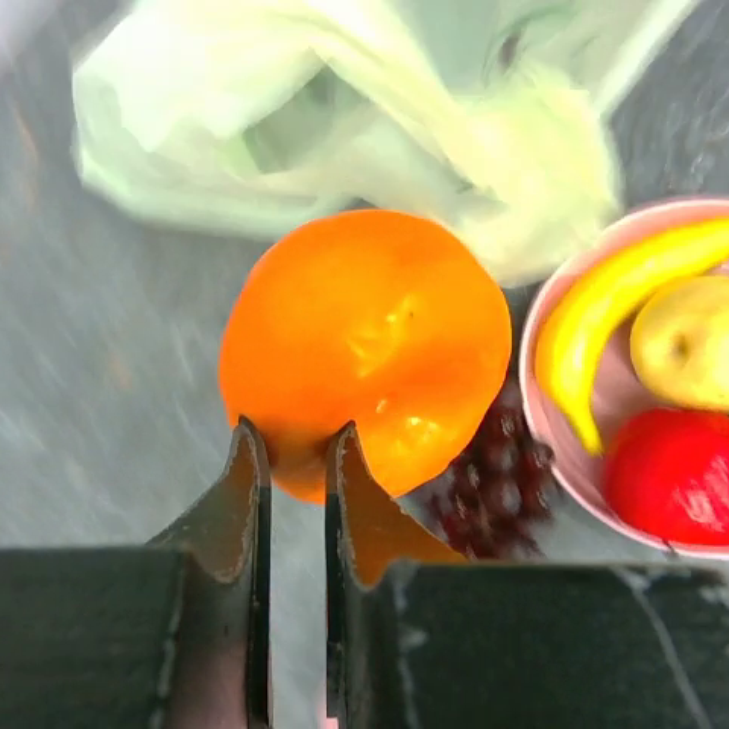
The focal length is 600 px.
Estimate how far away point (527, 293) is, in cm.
38.1
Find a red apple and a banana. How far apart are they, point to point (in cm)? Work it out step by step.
Red apple: at (685, 471), depth ≈ 28.4 cm
Banana: at (621, 281), depth ≈ 33.2 cm
Offset in the image plane ≈ 9.8 cm
Depth offset = 33.2 - 28.4 = 4.8 cm
Total distance = √(offset in the image plane² + depth offset²) = √(9.8² + 4.8²) = 10.9 cm
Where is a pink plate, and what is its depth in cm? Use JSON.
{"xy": [621, 395], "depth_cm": 34.7}
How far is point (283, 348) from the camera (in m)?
0.133
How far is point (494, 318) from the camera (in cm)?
14.8
